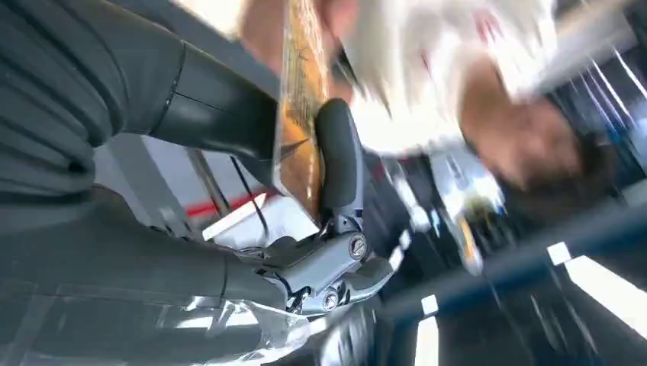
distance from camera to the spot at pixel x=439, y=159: 5.6 ft
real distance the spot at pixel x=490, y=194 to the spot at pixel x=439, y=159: 1.0 ft
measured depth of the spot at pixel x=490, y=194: 5.4 ft
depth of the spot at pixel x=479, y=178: 5.4 ft
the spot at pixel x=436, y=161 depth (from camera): 5.6 ft
